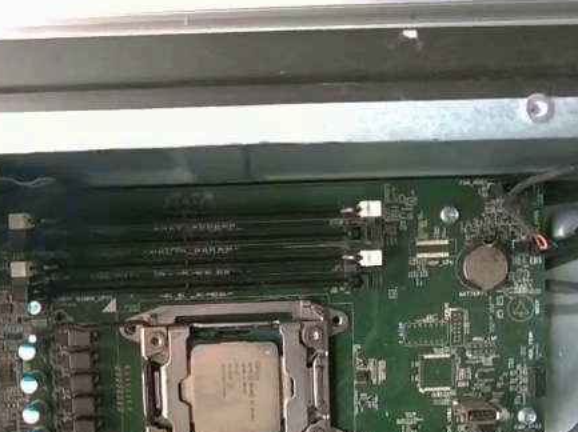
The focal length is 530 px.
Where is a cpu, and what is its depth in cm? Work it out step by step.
Location: (235, 390)
Opposite edges: (180, 390), (279, 390)
Span in pixels = 279 − 180 = 99 px
Actual span ≈ 4.5 cm
Depth = focal length × actual span ÷ span in pixels = 530 × 4.5 ÷ 99 = 24.1 cm
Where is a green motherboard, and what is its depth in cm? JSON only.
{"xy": [433, 382], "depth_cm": 24.7}
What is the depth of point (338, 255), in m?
0.239
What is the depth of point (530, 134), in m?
0.091
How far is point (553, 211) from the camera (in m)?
0.261
